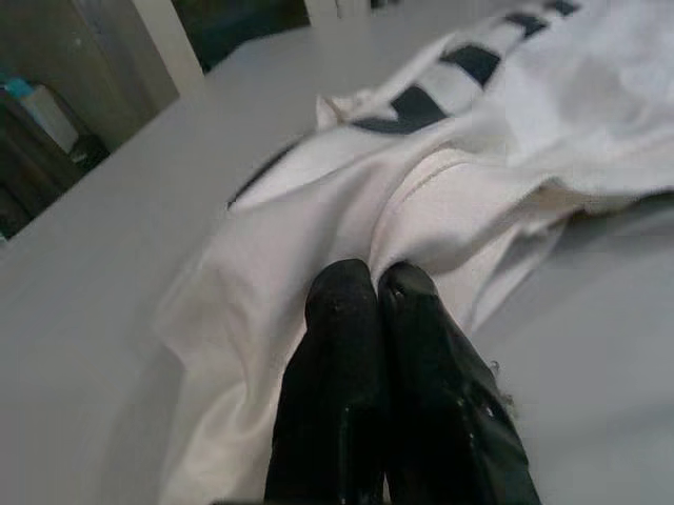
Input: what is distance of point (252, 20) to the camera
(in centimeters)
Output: 87.7 cm
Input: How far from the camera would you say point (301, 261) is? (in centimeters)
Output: 9.5 cm
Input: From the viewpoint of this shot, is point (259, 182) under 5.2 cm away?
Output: no
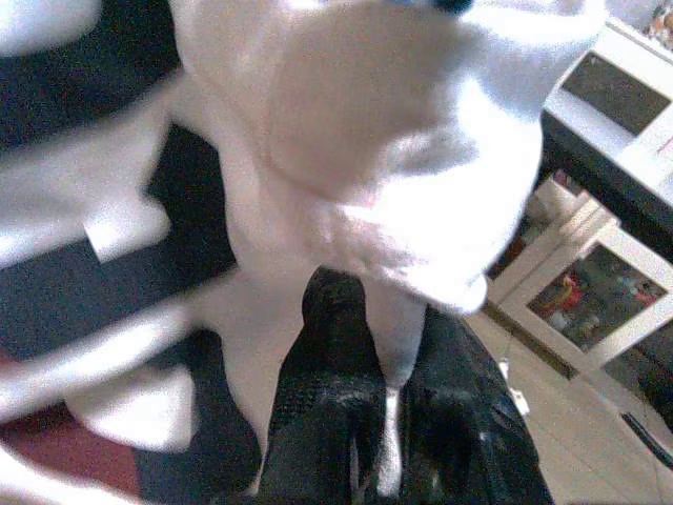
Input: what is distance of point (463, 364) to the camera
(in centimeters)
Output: 6.2 cm
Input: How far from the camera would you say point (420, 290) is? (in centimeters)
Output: 6.1 cm
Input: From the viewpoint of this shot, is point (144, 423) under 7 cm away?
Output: no
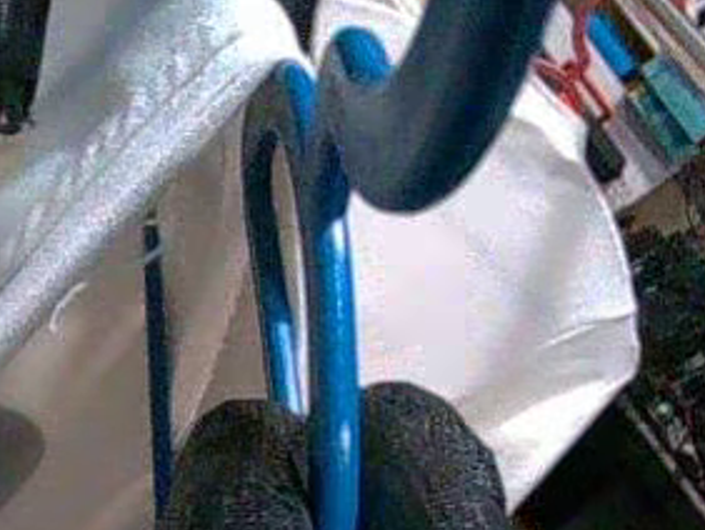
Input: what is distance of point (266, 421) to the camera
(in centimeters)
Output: 8.0 cm
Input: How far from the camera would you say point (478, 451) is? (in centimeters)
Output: 7.9 cm
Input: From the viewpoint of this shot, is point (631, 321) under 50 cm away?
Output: no
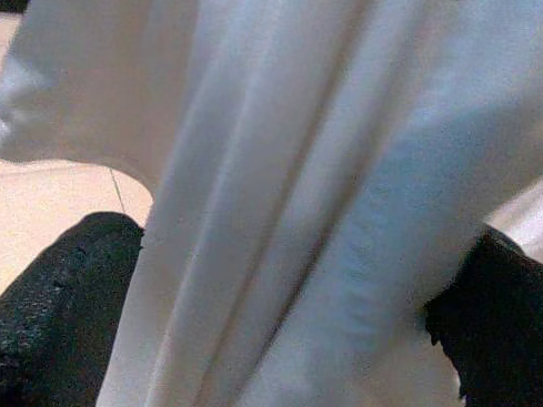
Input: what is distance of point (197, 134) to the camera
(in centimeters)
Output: 8.2 cm
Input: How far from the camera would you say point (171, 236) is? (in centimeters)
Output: 9.2 cm
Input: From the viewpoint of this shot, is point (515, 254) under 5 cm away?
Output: no
